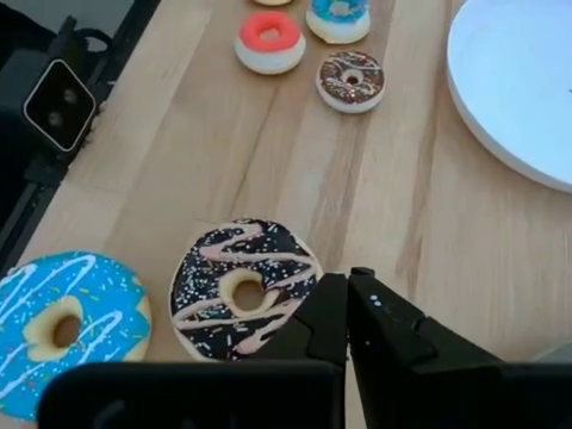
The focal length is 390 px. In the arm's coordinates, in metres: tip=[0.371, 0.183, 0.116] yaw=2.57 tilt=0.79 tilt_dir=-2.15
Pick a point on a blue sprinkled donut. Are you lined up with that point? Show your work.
Blue sprinkled donut: at (56, 324)
Spot straight below the gripper: (325, 336)
Gap right in the picture ~ -0.138 m
Gap up in the picture ~ 0.002 m
Picture right, in the arm's axes = (cos(yaw), sin(yaw)) = (cos(2.57), sin(2.57)) = (-0.841, 0.541)
Picture up, in the arm's axes = (-sin(yaw), cos(yaw)) = (-0.541, -0.841)
Move = gap right * picture right + gap up * picture up = -0.138 * (-0.841, 0.541) + 0.002 * (-0.541, -0.841) = (0.115, -0.076) m
New position = tip + move = (0.371, 0.183) + (0.115, -0.076) = (0.486, 0.107) m
Length of the move = sqrt(0.115**2 + (-0.076)**2) = 0.138 m
Lined up (within 0.02 m)? 0.138 >= 0.02, so no
